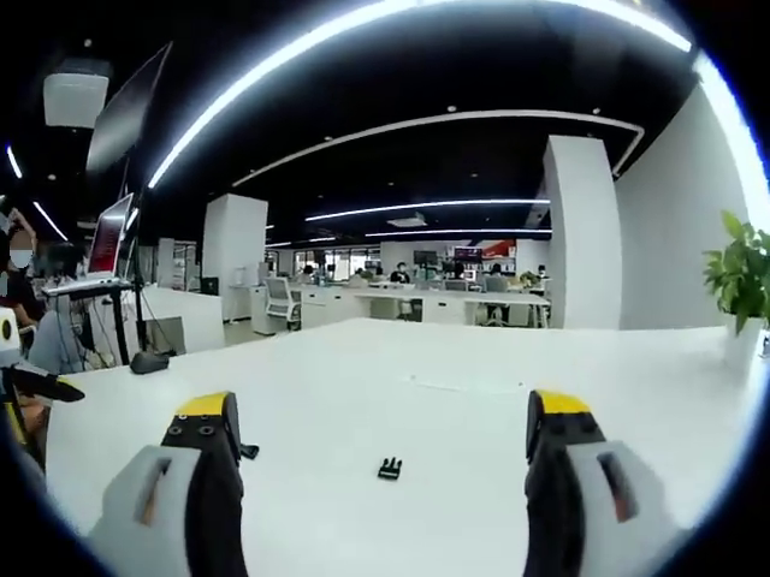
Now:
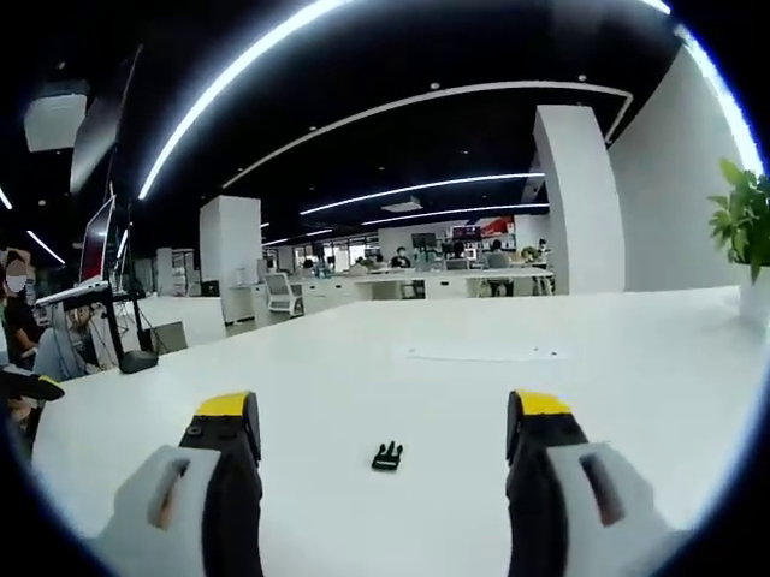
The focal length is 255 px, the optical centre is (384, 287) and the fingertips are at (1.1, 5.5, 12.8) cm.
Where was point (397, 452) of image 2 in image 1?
[398, 466]
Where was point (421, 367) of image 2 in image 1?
[419, 394]
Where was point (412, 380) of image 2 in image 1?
[410, 406]
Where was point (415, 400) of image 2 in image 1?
[413, 424]
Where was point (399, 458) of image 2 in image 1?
[399, 471]
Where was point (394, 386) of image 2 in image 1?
[394, 410]
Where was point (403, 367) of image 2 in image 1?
[404, 391]
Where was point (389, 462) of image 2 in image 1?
[391, 473]
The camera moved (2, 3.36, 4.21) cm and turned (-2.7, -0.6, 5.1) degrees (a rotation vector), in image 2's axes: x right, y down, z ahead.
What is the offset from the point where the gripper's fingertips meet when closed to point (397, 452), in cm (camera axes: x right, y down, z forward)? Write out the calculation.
Same point in image 1: (398, 466)
Lens distortion: too large to triangulate
Depth: about 16.8 cm
Right of the camera: about 1.0 cm
Down from the camera: about 12.8 cm
From the fingertips = (right, down, depth) - fingertips = (1.0, 12.8, 16.8) - (1.1, 5.5, 12.8) = (-0.1, 7.3, 4.0) cm
If I closed now, would that point be between the fingertips? no
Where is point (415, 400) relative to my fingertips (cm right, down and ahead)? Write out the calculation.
Same point in image 1: (413, 424)
Lens distortion: too large to triangulate
Depth: about 25.7 cm
Right of the camera: about 3.4 cm
Down from the camera: about 12.3 cm
From the fingertips = (right, down, depth) - fingertips = (3.4, 12.3, 25.7) - (1.1, 5.5, 12.8) = (2.3, 6.8, 12.9) cm
If I closed now, would that point be between the fingertips? no
